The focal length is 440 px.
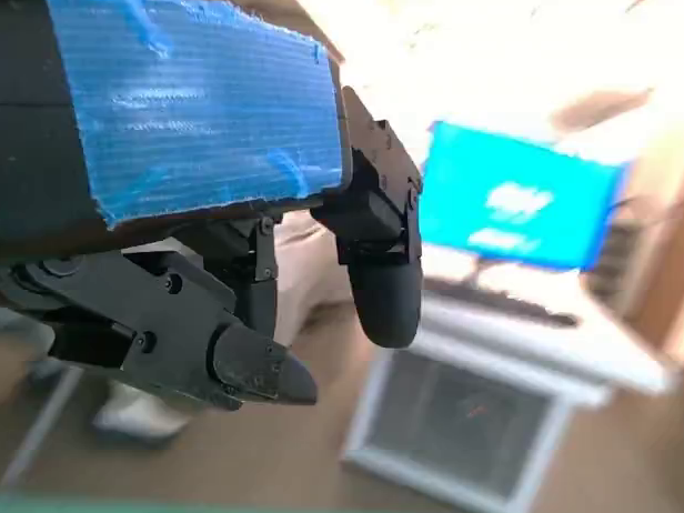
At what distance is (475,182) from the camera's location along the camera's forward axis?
1.228 meters

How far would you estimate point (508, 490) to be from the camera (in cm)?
126.4

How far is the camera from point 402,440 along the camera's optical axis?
132.4 cm

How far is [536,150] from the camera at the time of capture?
119.5 cm

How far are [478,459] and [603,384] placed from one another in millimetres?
432

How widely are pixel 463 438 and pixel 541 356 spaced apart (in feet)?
1.237

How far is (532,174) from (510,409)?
66.1 centimetres

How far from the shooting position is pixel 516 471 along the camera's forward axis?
1.246m

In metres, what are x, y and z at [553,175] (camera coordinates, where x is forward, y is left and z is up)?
(1.203, -0.588, 0.224)

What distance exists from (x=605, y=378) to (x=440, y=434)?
0.486m

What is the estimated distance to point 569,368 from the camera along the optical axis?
105.5 centimetres

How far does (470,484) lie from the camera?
1292 mm

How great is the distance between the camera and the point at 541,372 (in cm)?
107.8

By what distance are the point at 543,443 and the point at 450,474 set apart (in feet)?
0.950

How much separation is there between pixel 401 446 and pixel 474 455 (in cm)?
21.6

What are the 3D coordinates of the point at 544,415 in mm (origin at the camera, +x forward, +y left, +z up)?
(1198, -563, -443)

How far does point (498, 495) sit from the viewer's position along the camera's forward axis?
1276 mm

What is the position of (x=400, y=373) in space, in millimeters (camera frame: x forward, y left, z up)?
(1284, -172, -346)
